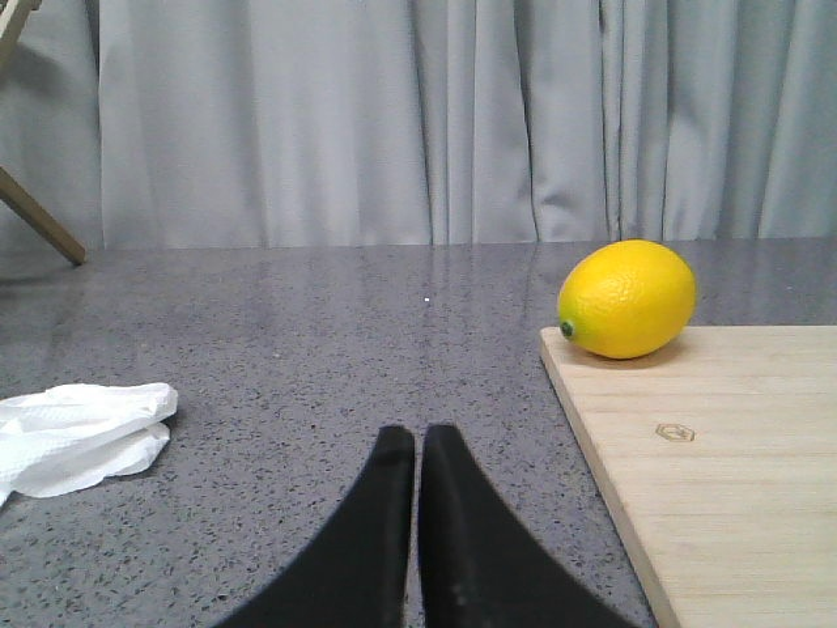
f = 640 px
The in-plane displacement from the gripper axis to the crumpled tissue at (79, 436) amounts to 0.160 m left and 0.104 m down.
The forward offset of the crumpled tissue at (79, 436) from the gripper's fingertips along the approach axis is 0.171 m.
